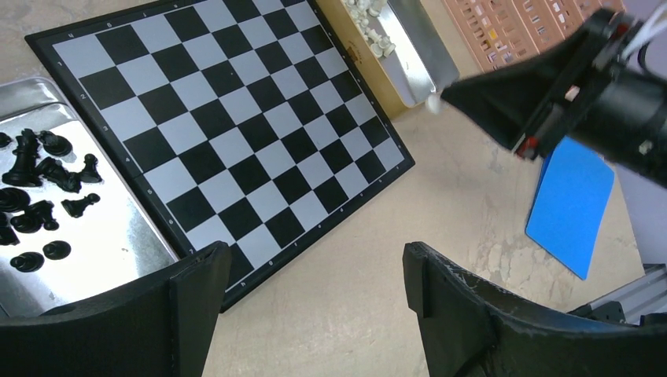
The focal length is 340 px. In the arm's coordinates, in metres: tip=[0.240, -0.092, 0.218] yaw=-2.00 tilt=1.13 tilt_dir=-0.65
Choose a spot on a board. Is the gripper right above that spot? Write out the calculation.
Board: pixel (228, 126)
Spot straight below the gripper: (242, 263)
Gap right in the picture ≈ -0.024 m
Gap up in the picture ≈ 0.131 m
Picture right, in the arm's axes = (cos(yaw), sin(yaw)) = (cos(-2.00), sin(-2.00)) = (-0.416, -0.909)
Picture up, in the arm's axes = (-sin(yaw), cos(yaw)) = (0.909, -0.416)
Move = gap right × picture right + gap up × picture up = -0.024 × (-0.416, -0.909) + 0.131 × (0.909, -0.416) = (0.129, -0.033) m
Goal = tip + move = (0.240, -0.092) + (0.129, -0.033) = (0.369, -0.125) m
Distance to move = √(0.129² + (-0.033)²) = 0.133 m
Lined up (within 0.02 m)? 0.133 ≥ 0.02, so no
